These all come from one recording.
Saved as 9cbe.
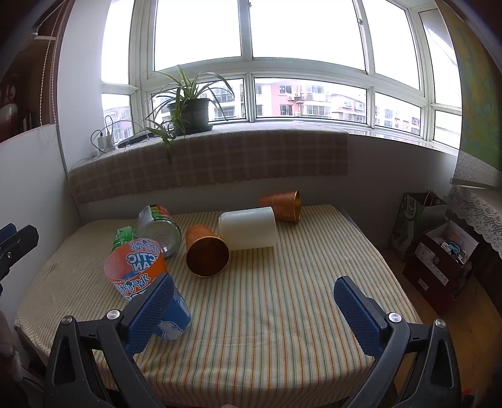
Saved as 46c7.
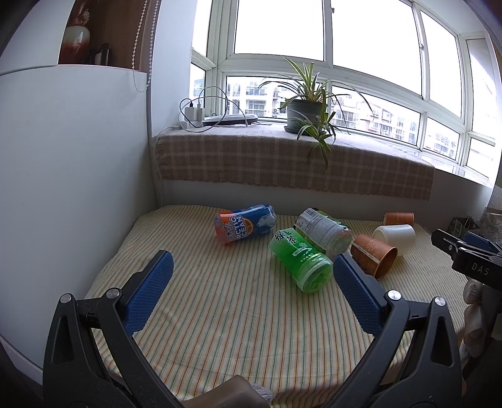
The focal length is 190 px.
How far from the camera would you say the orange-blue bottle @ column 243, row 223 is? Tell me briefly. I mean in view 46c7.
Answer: Maybe 38.4 centimeters.
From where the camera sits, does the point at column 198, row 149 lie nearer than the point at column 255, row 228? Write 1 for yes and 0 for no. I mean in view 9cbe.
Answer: 0
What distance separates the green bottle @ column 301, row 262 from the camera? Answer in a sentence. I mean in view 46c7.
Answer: That's 28.0 centimeters.
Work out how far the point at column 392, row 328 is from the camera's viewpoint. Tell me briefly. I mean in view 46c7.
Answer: Maybe 4.2 centimeters.
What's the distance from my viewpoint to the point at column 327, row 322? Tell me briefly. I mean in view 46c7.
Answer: Around 23.2 centimeters.
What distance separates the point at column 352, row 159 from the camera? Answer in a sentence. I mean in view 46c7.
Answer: The point at column 352, row 159 sits about 48.0 centimeters away.
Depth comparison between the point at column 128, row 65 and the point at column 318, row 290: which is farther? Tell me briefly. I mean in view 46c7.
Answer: The point at column 128, row 65.
